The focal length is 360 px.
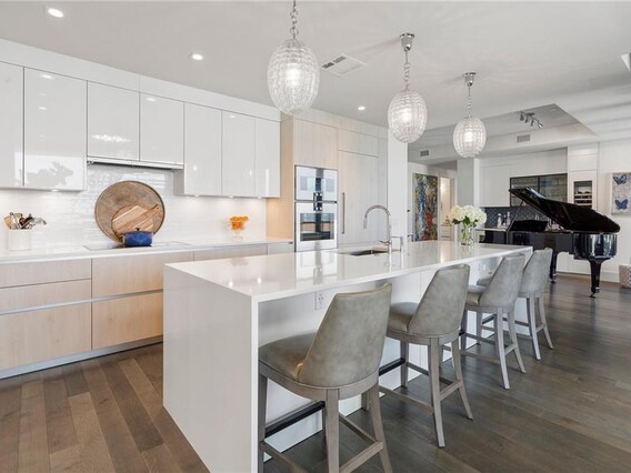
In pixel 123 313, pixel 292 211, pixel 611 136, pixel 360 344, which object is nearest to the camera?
pixel 360 344

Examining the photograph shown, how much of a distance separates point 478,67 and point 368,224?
2.59 m

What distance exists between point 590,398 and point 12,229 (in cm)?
457

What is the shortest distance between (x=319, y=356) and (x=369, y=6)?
7.51 feet

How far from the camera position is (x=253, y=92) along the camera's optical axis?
4.04m

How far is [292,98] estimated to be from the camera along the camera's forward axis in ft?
7.00

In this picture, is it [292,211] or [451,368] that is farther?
[292,211]

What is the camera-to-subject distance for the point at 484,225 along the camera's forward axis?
28.1 ft

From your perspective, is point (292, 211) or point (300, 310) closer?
point (300, 310)

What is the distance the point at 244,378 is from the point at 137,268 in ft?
7.42

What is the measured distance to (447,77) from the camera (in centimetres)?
362

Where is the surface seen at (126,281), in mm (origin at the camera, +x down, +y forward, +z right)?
(403, 3173, -1694)

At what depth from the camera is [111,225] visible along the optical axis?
363cm

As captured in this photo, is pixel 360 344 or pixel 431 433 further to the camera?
pixel 431 433

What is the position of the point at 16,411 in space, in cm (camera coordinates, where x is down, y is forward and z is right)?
(111, 225, -190)

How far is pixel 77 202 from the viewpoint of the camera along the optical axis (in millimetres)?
3458

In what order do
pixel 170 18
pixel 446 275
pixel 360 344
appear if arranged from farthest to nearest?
pixel 170 18 → pixel 446 275 → pixel 360 344

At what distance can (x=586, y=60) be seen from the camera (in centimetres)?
322

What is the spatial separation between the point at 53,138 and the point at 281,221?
2.53 m

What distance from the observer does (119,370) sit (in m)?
2.85

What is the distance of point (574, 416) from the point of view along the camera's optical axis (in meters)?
2.22

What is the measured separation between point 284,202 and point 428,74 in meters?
2.20

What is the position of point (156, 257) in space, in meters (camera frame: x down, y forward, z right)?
(0.19, 3.35, -1.50)
